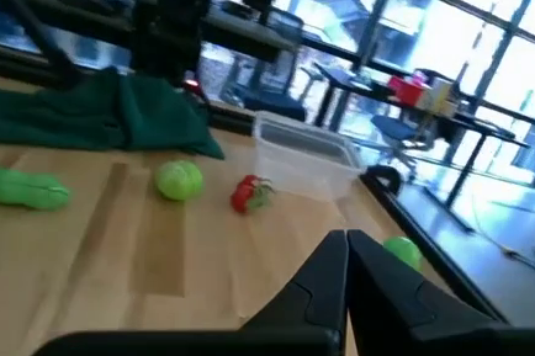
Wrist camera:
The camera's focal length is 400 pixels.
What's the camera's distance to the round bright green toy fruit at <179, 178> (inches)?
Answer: about 17.7 inches
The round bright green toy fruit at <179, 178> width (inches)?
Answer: about 2.0 inches
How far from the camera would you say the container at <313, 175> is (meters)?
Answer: about 0.608 meters
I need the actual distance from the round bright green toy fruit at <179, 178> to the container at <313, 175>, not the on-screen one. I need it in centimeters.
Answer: about 22.0 centimeters
